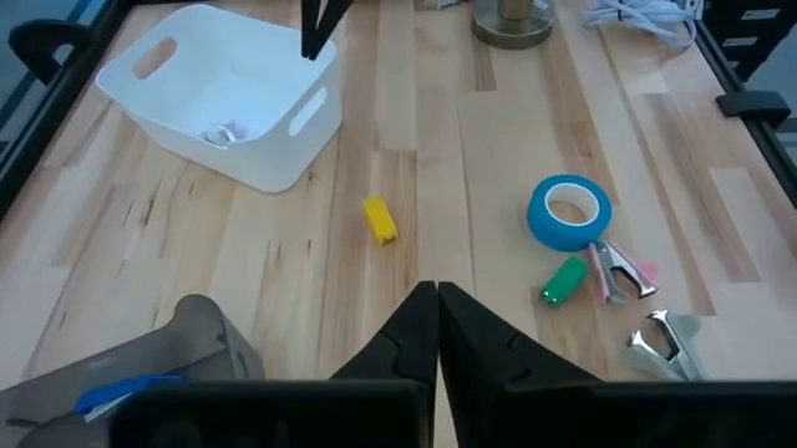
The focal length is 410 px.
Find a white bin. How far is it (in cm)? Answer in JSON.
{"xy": [237, 81], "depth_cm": 46.3}
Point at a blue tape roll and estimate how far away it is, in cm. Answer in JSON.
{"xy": [570, 188], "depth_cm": 33.6}
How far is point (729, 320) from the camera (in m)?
0.29
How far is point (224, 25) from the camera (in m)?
0.42
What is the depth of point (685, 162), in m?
0.37
